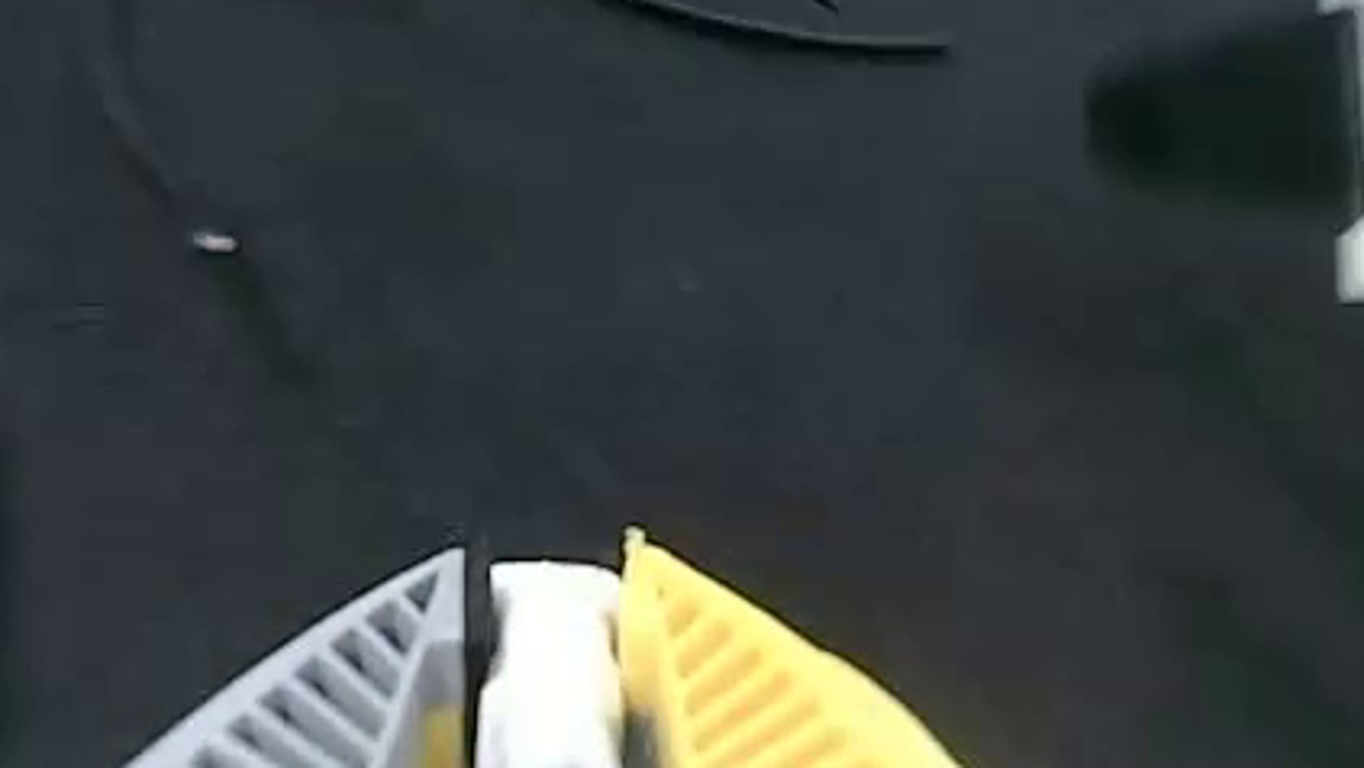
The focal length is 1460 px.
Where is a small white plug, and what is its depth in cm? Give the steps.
Pixel: (549, 705)
Edges: (478, 719), (620, 719)
Size in the image = 620 - 478 = 142 px
True size: about 1.1 cm
Distance = focal length * true size / size in the image = 1460 * 1.1 / 142 = 11.3 cm
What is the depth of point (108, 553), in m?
0.224
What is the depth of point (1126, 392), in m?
0.308
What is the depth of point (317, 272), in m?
0.268
